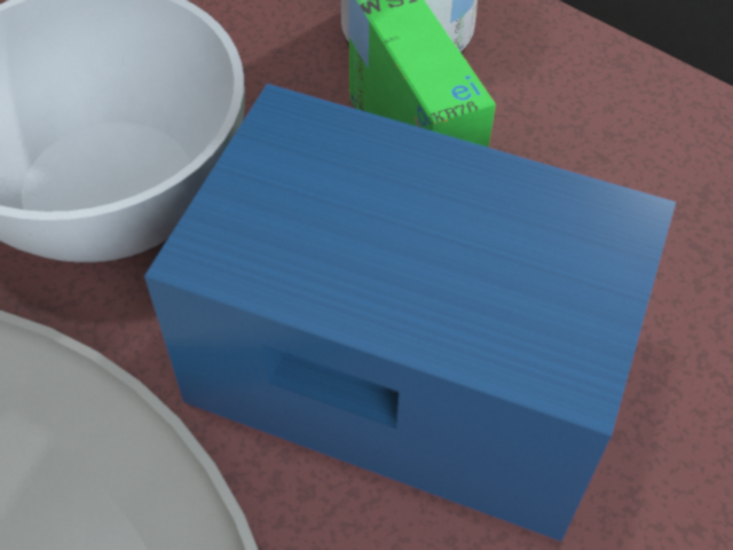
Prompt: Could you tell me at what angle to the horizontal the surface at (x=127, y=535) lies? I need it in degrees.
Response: 0 deg.

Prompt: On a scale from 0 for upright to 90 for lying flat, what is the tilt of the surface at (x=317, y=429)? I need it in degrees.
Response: 0 deg.

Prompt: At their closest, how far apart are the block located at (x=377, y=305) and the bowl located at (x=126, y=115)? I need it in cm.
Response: 1.2 centimeters.

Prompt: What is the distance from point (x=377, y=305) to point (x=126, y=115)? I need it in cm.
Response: 16.7 centimeters.

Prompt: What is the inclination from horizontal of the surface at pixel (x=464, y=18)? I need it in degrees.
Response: 90 deg.

